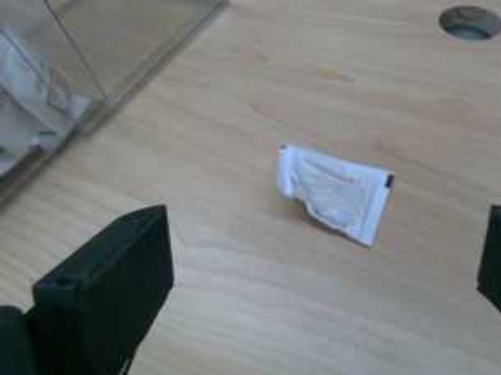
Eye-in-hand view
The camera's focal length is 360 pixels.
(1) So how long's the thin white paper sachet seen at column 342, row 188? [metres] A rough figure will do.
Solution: Looks like 0.06 metres.
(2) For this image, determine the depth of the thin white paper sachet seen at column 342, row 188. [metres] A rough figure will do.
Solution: Its depth is about 0.20 metres.
